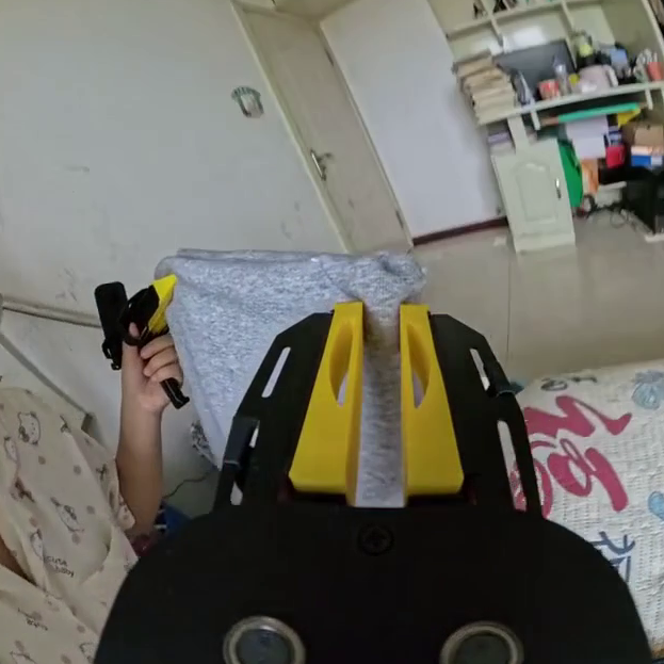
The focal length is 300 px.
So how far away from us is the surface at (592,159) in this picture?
approx. 163.5 centimetres
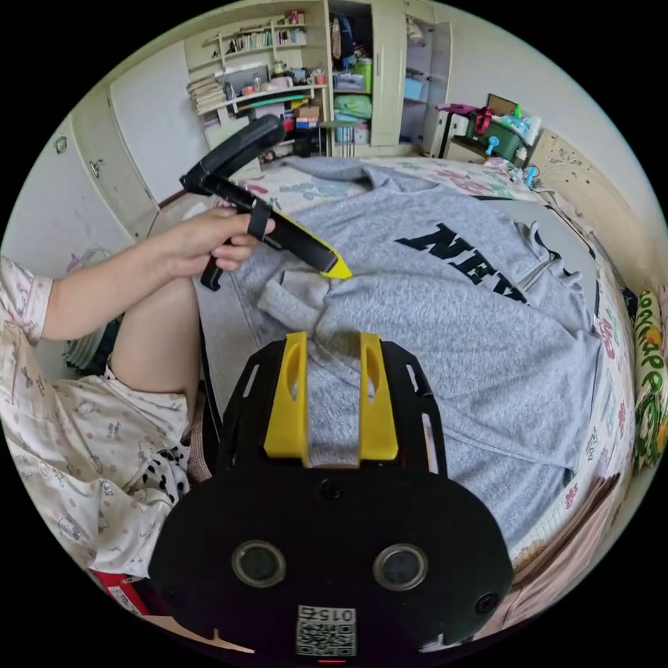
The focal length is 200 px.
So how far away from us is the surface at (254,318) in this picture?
approx. 29.5 centimetres
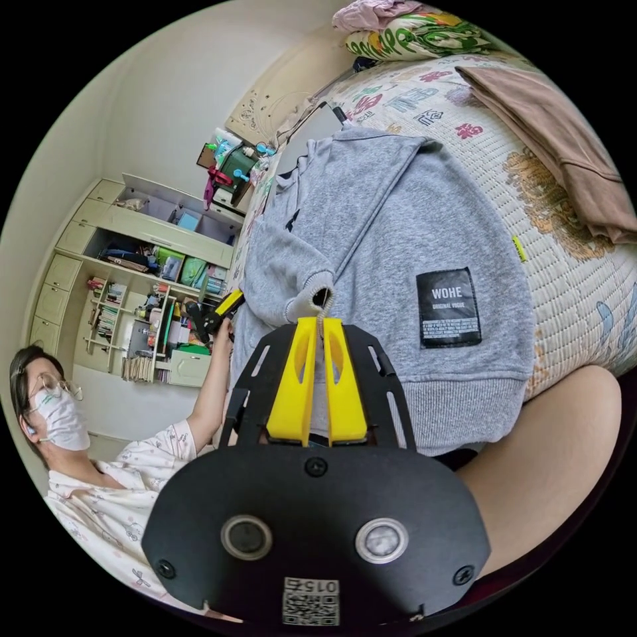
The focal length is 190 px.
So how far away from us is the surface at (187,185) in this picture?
approx. 231.5 centimetres
